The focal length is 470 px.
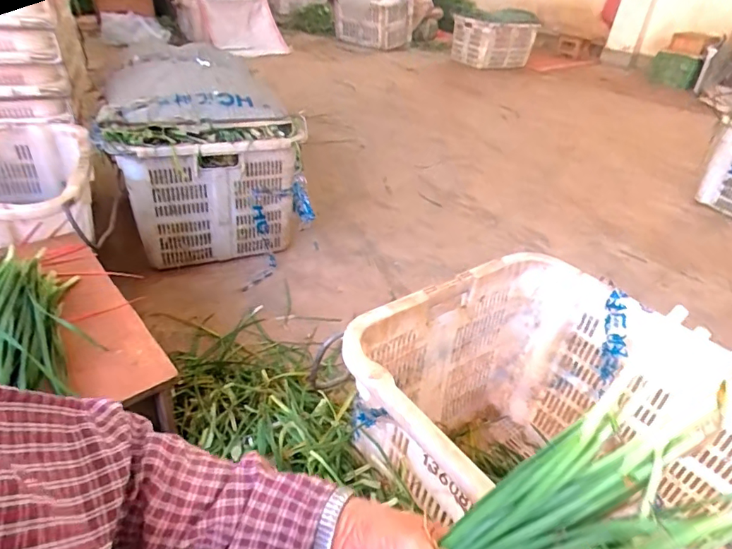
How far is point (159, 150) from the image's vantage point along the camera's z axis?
106.5 centimetres

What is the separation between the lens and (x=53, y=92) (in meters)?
1.102

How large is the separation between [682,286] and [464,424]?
975 mm

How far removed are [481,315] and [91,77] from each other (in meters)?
1.402

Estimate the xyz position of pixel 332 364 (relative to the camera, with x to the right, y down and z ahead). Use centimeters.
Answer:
(-7.4, 19.6, 103.2)

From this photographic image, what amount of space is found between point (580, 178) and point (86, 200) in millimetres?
1818

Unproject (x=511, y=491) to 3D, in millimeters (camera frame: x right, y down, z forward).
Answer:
(91, 136, 297)

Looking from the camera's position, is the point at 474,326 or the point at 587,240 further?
the point at 587,240

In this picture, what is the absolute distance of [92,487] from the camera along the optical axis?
12.03 inches

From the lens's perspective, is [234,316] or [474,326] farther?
[234,316]

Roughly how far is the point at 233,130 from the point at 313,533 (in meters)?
1.020

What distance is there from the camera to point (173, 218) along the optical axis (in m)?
1.176

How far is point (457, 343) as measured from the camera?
2.754 ft

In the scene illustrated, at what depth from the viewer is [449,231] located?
1.625 m

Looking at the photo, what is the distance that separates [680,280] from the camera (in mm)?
1487

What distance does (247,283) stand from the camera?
127.4 centimetres

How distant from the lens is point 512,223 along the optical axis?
1.679m

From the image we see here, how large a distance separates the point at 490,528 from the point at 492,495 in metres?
0.019

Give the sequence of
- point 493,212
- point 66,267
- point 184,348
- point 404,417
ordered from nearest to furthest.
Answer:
point 404,417, point 66,267, point 184,348, point 493,212

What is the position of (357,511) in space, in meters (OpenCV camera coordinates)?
(-0.006, 0.170, 0.341)

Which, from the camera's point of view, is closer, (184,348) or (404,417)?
(404,417)

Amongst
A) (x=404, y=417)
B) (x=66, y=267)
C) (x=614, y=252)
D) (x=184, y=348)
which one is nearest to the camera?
(x=404, y=417)

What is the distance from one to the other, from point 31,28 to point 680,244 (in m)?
1.964
